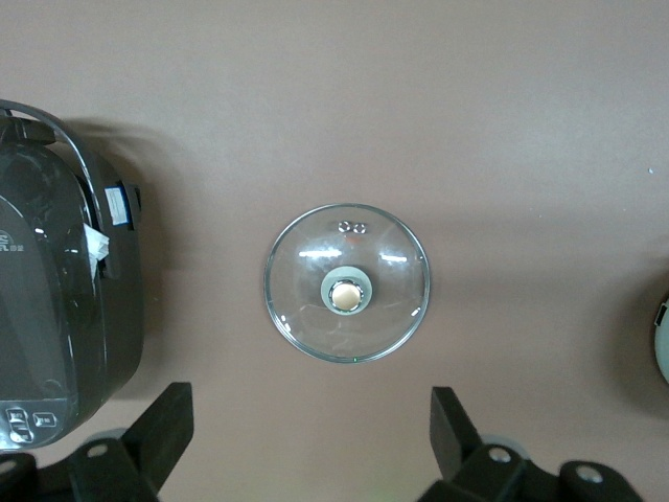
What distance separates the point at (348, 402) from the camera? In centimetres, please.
63.4 cm
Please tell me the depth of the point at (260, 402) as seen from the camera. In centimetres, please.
63.6 cm
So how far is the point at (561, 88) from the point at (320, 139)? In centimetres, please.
33.2 cm
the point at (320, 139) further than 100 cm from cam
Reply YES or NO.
NO
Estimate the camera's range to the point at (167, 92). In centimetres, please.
54.7 cm
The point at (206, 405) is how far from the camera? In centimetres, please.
63.9 cm
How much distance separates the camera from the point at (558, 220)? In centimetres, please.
57.4 cm
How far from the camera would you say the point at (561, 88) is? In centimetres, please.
54.0 cm
